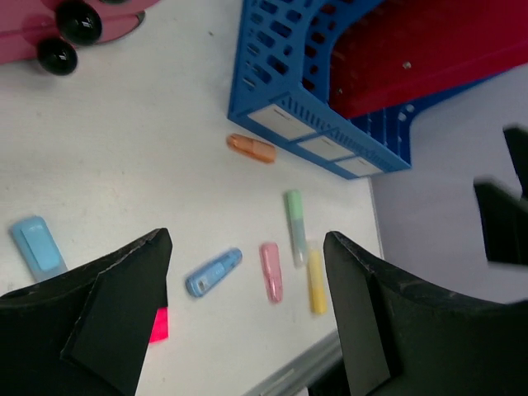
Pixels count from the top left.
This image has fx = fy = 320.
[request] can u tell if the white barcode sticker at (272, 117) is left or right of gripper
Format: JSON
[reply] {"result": "right"}
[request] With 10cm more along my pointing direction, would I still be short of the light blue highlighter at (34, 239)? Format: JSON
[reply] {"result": false}
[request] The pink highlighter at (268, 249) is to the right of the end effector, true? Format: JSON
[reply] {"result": true}
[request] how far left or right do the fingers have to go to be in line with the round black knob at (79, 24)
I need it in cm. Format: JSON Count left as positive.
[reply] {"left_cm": 12.0}
